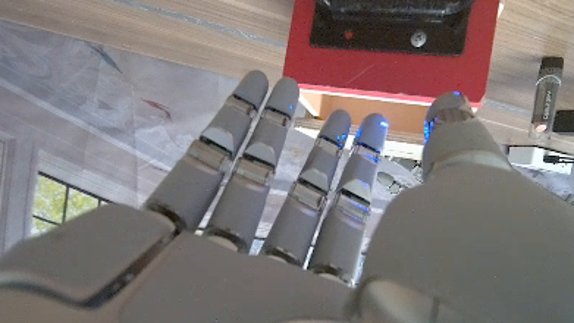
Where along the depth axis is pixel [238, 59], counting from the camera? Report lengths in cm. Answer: 53.4 centimeters from the camera.
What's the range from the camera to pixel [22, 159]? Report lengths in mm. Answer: 586 millimeters from the camera.
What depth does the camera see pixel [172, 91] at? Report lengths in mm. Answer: Around 635 millimeters.
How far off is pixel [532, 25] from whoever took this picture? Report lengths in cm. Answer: That's 27.2 centimeters.
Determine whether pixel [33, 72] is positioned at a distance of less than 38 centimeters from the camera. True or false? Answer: False.
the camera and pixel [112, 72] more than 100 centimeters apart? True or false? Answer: False.
